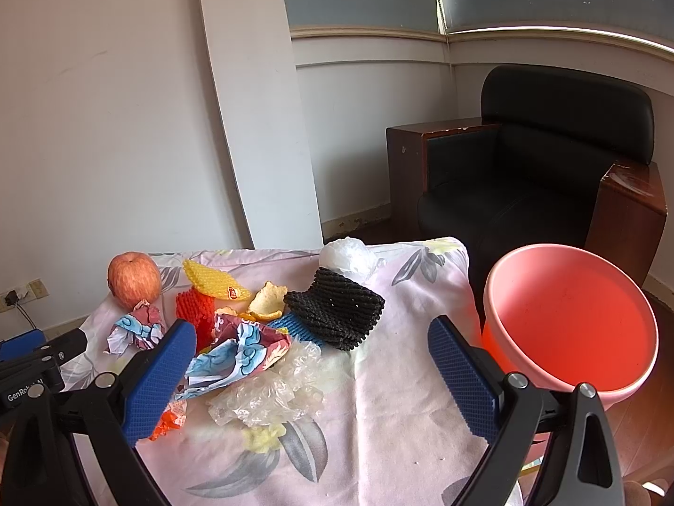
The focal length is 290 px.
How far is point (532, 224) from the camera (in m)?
0.616
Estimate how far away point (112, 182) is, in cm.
87.6
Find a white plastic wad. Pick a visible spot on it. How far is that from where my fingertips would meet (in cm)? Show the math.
Where the fingertips would meet: at (314, 316), depth ≈ 12.9 cm
White plastic wad: at (349, 256), depth ≈ 31.2 cm
Forward = object depth − fingertip depth = 31.2 − 12.9 = 18.3 cm
Right of the fingertips ≈ 3.9 cm
Down from the fingertips ≈ -1.5 cm
Straight-line distance = √(forward² + right² + down²) = √(18.3² + 3.9² + (-1.5)²) = 18.8 cm
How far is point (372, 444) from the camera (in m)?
0.171
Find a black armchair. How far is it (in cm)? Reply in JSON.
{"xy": [537, 171], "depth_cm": 80.6}
